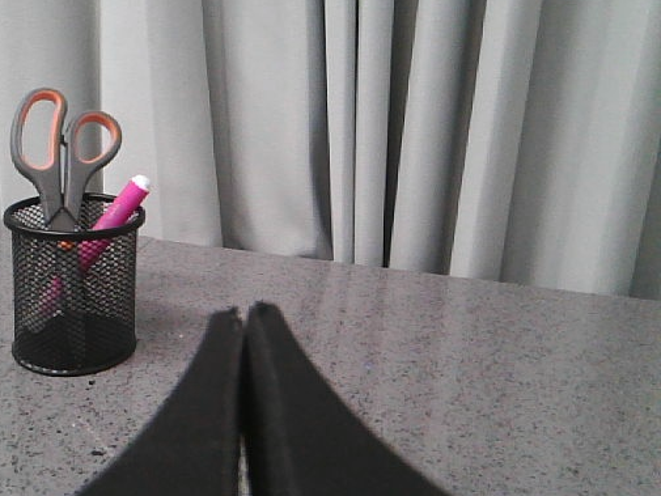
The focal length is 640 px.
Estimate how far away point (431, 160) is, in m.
0.627
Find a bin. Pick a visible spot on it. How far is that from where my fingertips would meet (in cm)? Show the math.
Where the fingertips would meet: pixel (250, 355), depth ≈ 11.7 cm
Bin: pixel (75, 288), depth ≈ 40.6 cm
Ahead = object depth − fingertip depth = 40.6 − 11.7 = 28.9 cm
Right of the fingertips ≈ -10.9 cm
Down from the fingertips ≈ 3.6 cm
Straight-line distance = √(ahead² + right² + down²) = √(28.9² + (-10.9)² + 3.6²) = 31.1 cm
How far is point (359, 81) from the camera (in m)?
0.614
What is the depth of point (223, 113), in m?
0.664
